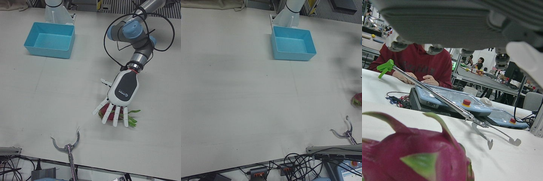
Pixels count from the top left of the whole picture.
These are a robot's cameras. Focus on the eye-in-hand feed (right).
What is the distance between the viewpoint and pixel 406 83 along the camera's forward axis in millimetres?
1079

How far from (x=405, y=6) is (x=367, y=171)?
0.513 ft

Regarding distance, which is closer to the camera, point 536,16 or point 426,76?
point 536,16

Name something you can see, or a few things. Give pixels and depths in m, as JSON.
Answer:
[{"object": "fruit", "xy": [404, 158], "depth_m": 0.159}]

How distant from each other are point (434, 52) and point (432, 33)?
0.088m

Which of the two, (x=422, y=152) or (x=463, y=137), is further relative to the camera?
(x=463, y=137)

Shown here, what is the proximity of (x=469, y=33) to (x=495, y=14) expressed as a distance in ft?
0.054

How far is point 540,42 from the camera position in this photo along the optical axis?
70mm

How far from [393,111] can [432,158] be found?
0.318 meters

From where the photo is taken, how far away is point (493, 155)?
1.328 feet

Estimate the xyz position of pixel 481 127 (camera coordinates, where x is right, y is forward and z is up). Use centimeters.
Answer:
(9.1, 55.1, -11.6)

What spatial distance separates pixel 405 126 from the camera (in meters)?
0.197

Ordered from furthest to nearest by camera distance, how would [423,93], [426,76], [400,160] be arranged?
1. [426,76]
2. [423,93]
3. [400,160]

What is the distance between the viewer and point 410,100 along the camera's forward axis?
706 millimetres

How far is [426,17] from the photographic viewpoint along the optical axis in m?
0.076

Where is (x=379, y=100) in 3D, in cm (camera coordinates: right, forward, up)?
(-29.5, 69.9, -3.9)

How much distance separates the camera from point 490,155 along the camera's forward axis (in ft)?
1.321

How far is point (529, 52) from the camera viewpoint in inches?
2.96
